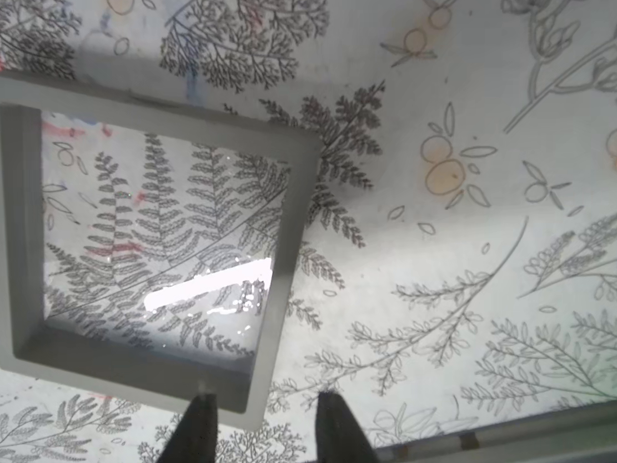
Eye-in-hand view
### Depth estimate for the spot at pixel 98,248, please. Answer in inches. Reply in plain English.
The depth is 5.7 in.

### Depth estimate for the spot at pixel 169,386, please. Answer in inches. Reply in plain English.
The depth is 5.9 in.

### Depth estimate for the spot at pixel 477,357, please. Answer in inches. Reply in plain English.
The depth is 6.4 in.

